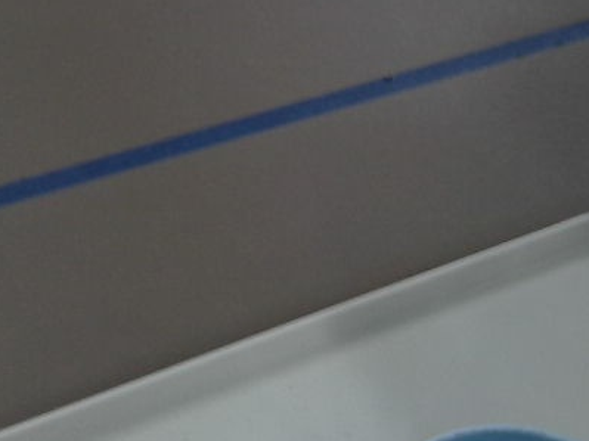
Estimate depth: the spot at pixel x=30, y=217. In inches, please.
11 inches from the camera.
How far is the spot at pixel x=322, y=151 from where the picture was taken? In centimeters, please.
About 30 centimeters from the camera.
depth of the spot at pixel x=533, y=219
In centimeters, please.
I'd say 29 centimeters.
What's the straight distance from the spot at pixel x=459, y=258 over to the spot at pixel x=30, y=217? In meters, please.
They're about 0.18 meters apart.
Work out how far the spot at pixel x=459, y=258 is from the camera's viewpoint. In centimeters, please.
Approximately 28 centimeters.
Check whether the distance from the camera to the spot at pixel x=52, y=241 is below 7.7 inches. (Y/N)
N
